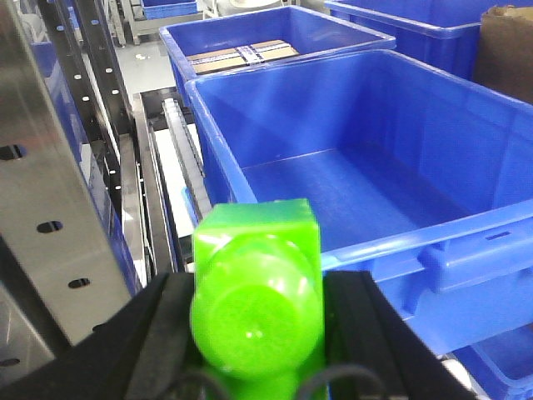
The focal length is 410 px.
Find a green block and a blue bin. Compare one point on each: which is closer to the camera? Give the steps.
Green block: at (256, 274), depth ≈ 8.5 cm
Blue bin: at (415, 142), depth ≈ 59.1 cm
Depths: 8.5 < 59.1
Closer: green block
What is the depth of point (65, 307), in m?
0.24
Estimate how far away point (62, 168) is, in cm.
19.4
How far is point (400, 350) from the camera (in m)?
0.08
